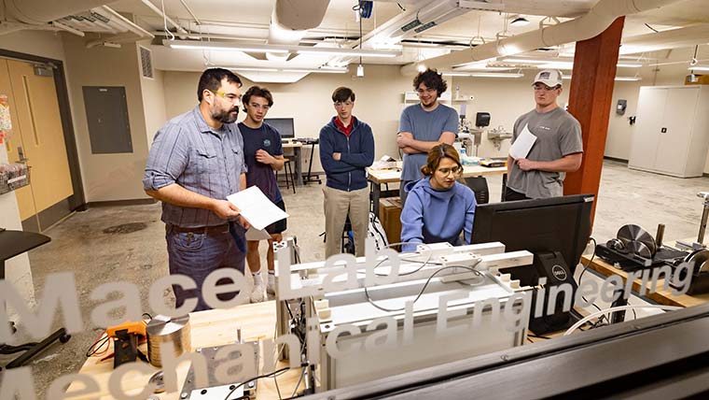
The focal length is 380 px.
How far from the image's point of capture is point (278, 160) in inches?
109

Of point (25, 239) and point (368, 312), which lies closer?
point (368, 312)

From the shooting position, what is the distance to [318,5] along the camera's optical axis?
115 inches

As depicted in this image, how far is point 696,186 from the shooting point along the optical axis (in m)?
6.83

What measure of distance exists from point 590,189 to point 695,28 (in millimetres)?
2767

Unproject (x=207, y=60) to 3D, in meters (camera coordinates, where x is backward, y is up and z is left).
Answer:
(-6.20, 2.27, 2.39)

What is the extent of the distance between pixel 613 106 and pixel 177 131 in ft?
36.8

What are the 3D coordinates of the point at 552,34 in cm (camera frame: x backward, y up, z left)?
(-393, 171, -204)

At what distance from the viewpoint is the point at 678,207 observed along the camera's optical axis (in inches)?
216

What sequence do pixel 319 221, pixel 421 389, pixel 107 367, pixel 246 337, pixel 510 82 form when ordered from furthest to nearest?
1. pixel 510 82
2. pixel 319 221
3. pixel 246 337
4. pixel 107 367
5. pixel 421 389

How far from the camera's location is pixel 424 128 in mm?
2797

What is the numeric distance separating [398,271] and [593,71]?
336cm

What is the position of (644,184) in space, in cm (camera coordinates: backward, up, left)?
(-700, 28, -532)

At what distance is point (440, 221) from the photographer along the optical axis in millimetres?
1811

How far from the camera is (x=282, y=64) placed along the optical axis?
6609 mm

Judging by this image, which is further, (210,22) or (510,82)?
(510,82)

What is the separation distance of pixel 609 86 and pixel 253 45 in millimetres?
3428

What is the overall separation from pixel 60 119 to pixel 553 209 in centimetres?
595

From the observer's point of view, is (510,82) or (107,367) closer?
(107,367)

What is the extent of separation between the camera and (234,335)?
3.66ft

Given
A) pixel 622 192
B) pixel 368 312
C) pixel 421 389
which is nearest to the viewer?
pixel 421 389

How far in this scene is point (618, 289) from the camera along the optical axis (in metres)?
0.96

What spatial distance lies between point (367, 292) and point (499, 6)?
2.82 m
